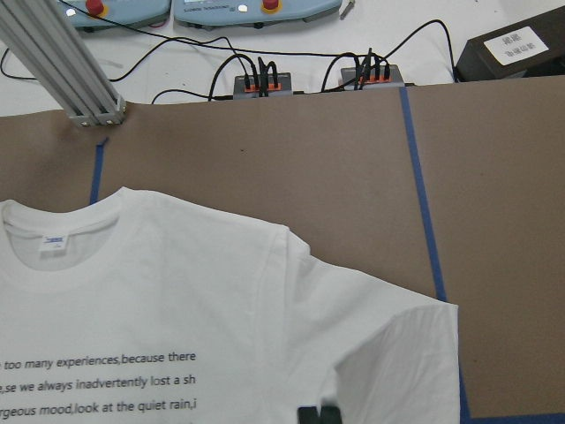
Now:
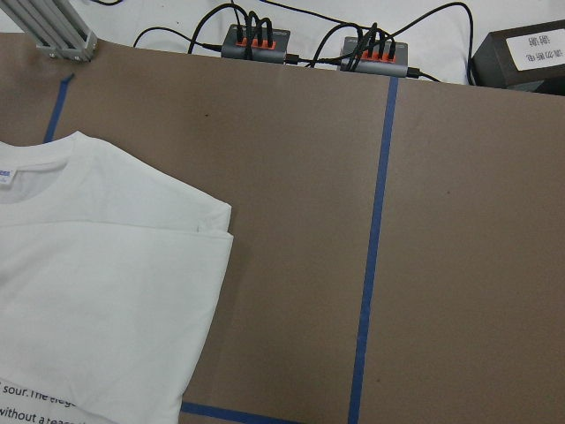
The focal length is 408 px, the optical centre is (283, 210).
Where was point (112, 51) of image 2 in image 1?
[141, 111]
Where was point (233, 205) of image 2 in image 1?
[288, 225]
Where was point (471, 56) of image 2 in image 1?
[454, 64]
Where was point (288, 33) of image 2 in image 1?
[288, 74]
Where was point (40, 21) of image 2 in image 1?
[79, 90]
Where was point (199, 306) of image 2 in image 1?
[282, 325]
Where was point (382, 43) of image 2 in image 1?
[378, 66]
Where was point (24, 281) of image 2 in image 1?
[96, 341]
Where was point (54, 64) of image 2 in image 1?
[87, 131]
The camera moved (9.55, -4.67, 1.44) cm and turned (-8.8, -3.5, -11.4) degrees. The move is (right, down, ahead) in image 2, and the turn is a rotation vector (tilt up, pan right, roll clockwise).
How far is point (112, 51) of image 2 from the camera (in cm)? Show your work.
Match in image 1: (141, 111)
Lens distortion: small
Corrected for the turn = (141, 111) rotated by (8.8, 3.5, 11.4) degrees = (191, 19)
Shift in x = 191 - 112 = 79 px
Pixels from centre = 191 - 283 = -92 px
Depth = (focal length * move right - pixels from centre * move ahead) / shift = (408 * 9.55 - (-92) * 1.44) / 79 = (3896.4 - (-132.48)) / 79 = 4028.88 / 79 = 51.0 cm
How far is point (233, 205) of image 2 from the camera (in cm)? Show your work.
Match in image 1: (288, 225)
Lens distortion: small
Corrected for the turn = (288, 225) rotated by (8.8, 3.5, 11.4) degrees = (316, 166)
Shift in x = 316 - 233 = 83 px
Pixels from centre = 316 - 283 = 33 px
Depth = (focal length * move right - pixels from centre * move ahead) / shift = (408 * 9.55 - 33 * 1.44) / 83 = (3896.4 - 47.52) / 83 = 3848.88 / 83 = 46.4 cm
